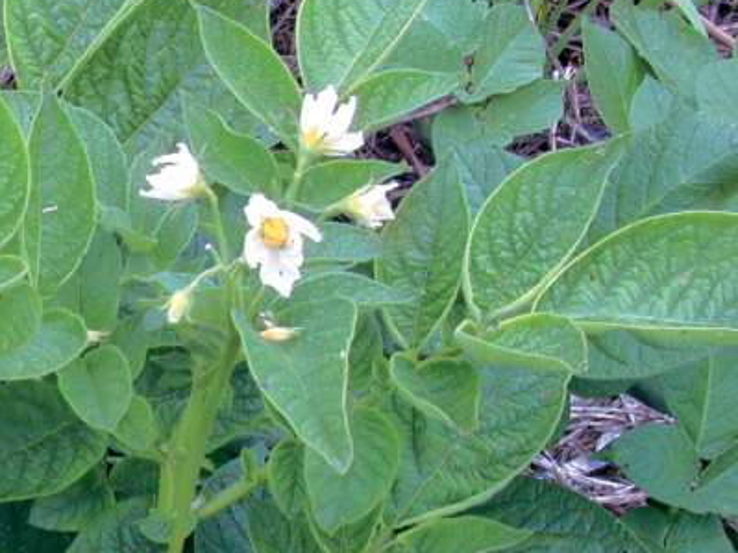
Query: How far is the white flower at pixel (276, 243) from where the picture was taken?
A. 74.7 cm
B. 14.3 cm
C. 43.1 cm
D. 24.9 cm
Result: A. 74.7 cm
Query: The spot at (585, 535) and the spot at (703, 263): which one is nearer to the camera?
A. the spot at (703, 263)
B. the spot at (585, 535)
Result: A. the spot at (703, 263)
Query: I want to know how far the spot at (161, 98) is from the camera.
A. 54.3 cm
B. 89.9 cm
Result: B. 89.9 cm
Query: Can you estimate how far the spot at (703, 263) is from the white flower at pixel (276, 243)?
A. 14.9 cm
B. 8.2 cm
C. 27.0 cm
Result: A. 14.9 cm
